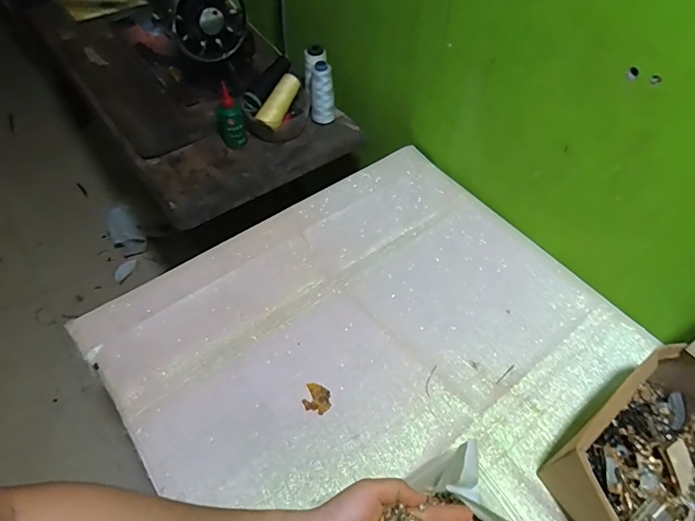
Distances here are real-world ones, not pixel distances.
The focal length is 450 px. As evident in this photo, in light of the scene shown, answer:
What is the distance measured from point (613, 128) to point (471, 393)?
35.4 centimetres

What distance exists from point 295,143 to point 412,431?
54.5 centimetres

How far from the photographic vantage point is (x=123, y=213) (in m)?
1.516

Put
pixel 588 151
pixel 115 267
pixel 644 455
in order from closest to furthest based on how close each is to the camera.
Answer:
pixel 644 455 < pixel 588 151 < pixel 115 267

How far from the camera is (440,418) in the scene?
54.4 centimetres

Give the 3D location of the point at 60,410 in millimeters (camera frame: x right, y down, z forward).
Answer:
(-782, 409, 1261)

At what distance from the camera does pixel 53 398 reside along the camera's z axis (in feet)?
4.166

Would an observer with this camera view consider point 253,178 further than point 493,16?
Yes

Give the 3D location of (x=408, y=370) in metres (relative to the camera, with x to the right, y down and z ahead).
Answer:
(0.079, 0.142, 0.580)

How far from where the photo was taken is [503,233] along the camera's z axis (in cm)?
71.0

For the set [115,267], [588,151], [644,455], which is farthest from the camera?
[115,267]

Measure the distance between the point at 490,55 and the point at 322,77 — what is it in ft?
1.018

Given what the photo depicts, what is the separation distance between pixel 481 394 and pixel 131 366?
0.445 metres

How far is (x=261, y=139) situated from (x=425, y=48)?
0.325 meters

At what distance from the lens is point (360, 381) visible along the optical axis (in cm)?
57.2

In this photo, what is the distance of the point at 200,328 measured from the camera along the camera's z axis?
0.620 meters

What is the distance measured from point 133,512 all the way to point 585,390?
1.676 ft

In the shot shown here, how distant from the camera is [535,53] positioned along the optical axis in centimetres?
54.7

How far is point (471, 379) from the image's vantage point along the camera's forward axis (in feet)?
1.875

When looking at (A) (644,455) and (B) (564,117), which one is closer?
(A) (644,455)

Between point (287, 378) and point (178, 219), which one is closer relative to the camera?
point (287, 378)

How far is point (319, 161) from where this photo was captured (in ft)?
2.735

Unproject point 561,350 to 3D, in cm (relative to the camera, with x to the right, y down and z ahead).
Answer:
(28.4, 12.0, 59.2)
